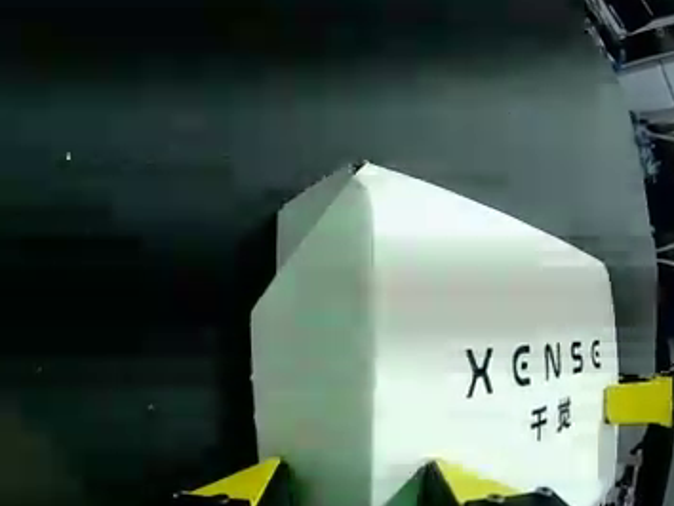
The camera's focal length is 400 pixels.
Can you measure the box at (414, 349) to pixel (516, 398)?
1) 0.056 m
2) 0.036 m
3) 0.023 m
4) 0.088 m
1) 0.056 m
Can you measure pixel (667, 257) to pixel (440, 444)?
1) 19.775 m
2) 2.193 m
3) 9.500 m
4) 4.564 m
4) 4.564 m
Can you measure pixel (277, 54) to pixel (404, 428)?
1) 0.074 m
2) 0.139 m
2) 0.139 m
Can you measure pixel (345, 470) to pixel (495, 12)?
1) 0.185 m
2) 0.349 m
2) 0.349 m
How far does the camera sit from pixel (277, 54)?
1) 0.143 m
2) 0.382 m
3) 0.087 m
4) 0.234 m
1) 0.143 m
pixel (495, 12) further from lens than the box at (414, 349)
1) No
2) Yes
2) Yes
